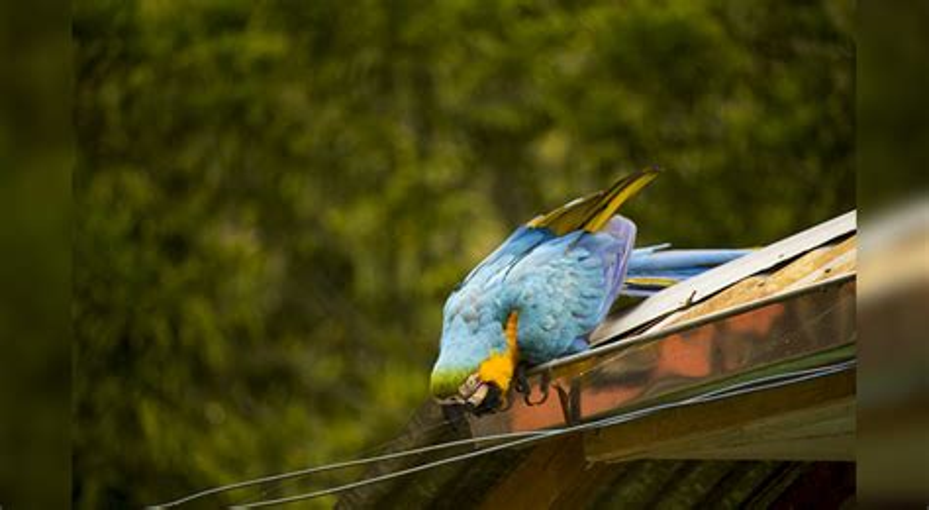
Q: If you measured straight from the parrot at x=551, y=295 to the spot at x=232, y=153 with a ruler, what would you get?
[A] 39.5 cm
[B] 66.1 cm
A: [B]
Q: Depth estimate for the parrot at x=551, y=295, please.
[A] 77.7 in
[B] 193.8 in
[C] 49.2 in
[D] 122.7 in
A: [D]
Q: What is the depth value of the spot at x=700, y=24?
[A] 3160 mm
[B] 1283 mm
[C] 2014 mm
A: [A]
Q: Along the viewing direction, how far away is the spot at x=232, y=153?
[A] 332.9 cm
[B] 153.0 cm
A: [A]
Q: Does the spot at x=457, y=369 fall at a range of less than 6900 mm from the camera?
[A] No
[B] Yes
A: [B]
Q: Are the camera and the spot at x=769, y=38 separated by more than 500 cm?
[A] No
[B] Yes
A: [A]
